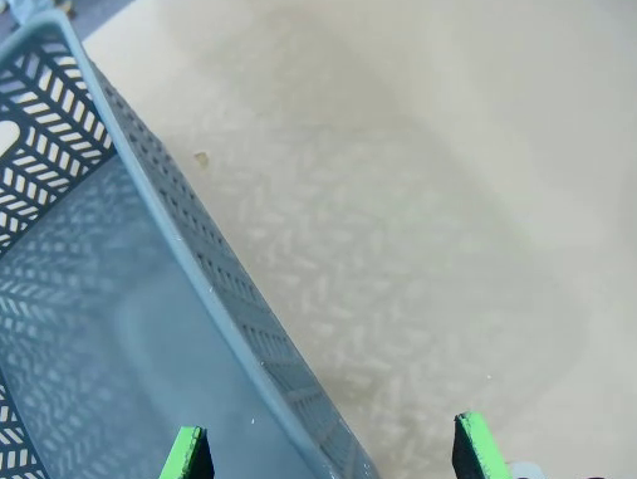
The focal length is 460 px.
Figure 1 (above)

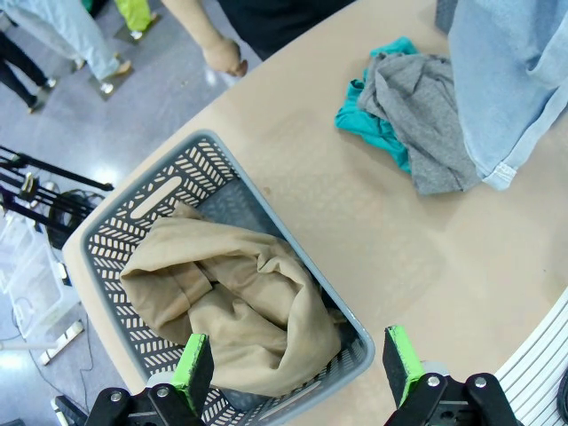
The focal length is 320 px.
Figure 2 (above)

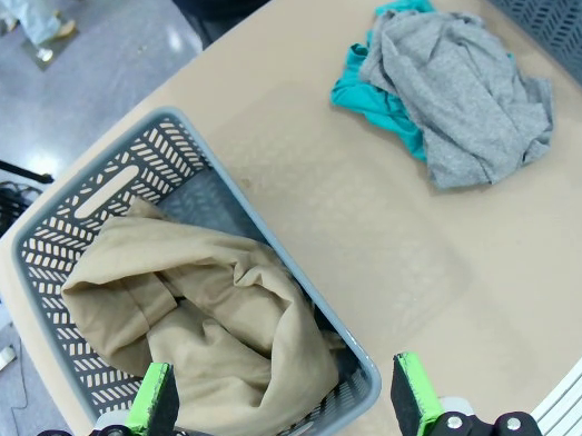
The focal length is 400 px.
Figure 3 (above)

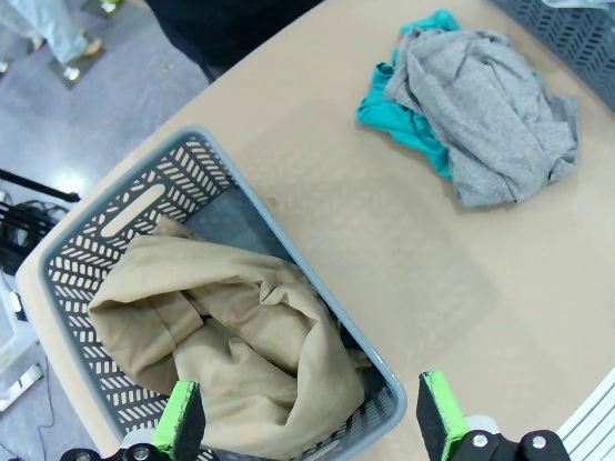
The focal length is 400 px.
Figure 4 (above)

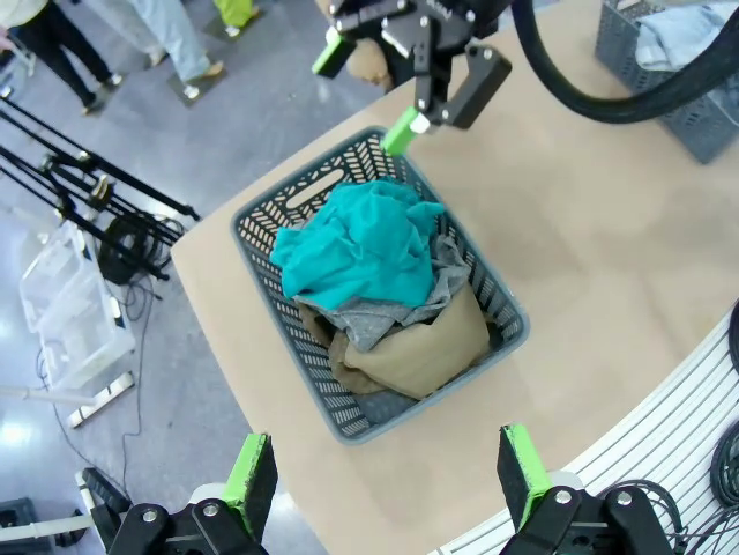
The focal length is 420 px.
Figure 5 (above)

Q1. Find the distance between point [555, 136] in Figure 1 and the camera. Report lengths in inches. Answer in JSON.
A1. {"answer_in": 10.1}

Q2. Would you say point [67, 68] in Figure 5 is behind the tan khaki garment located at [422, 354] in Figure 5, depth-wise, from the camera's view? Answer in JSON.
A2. {"answer": true}

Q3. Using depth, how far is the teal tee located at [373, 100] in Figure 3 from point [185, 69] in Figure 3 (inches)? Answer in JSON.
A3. {"answer_in": 10.0}

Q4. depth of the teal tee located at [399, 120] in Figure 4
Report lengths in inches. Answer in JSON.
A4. {"answer_in": 16.0}

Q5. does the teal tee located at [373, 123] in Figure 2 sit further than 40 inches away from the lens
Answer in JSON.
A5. {"answer": false}

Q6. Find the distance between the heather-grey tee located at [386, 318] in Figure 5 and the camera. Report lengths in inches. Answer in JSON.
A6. {"answer_in": 15.7}

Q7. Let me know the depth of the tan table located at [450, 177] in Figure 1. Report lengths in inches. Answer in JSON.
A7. {"answer_in": 10.3}

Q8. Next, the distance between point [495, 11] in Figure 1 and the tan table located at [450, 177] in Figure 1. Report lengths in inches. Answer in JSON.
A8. {"answer_in": 5.5}

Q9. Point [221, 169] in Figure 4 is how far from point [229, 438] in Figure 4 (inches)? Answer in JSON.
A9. {"answer_in": 10.4}

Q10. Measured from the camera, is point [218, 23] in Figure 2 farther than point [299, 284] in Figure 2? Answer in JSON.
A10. {"answer": true}

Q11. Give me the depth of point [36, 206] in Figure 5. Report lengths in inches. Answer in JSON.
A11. {"answer_in": 83.8}

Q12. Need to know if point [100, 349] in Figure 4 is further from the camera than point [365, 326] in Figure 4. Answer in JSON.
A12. {"answer": false}

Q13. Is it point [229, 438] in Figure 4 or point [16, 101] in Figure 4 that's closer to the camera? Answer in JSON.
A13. {"answer": "point [229, 438] in Figure 4"}

